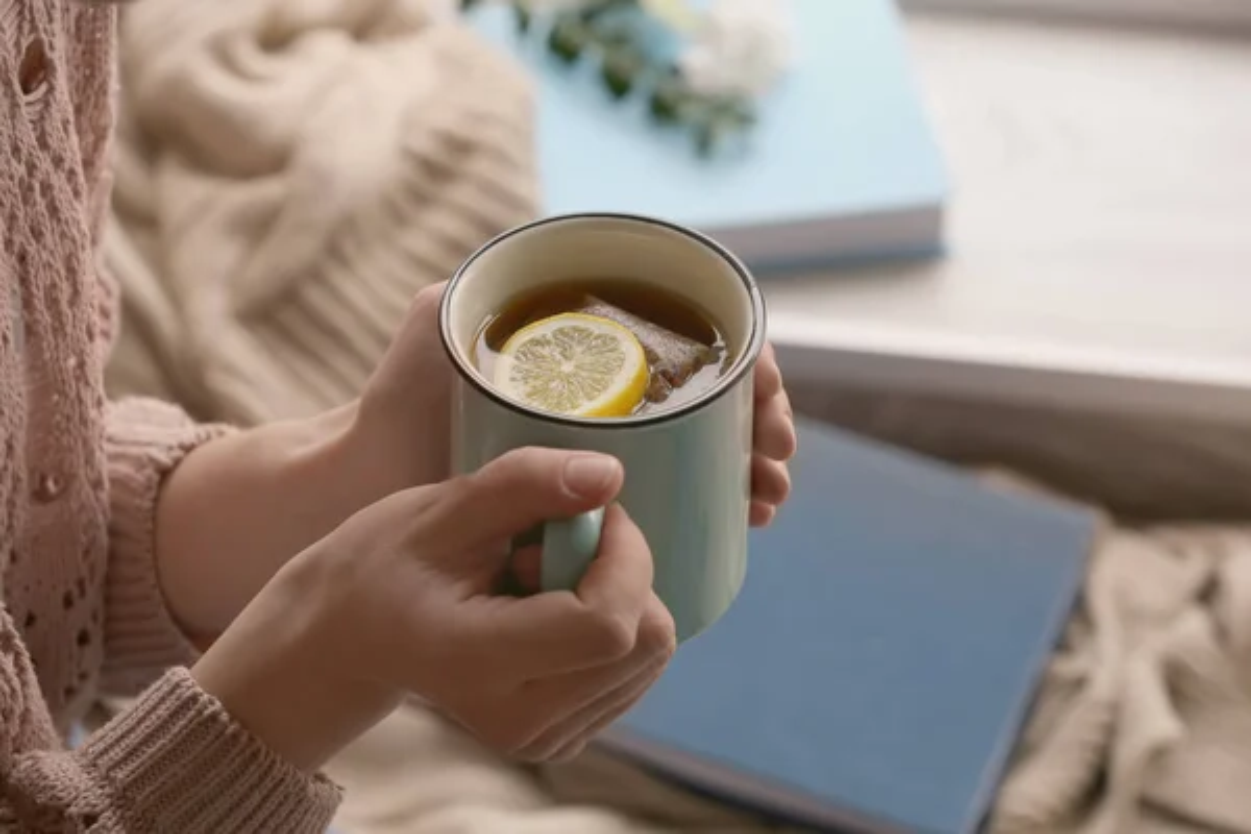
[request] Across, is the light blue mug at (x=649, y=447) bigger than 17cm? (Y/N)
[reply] N
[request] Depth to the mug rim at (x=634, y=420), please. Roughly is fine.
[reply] Around 62cm.
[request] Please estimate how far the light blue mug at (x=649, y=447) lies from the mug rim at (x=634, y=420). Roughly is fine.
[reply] Best guess: 1cm.
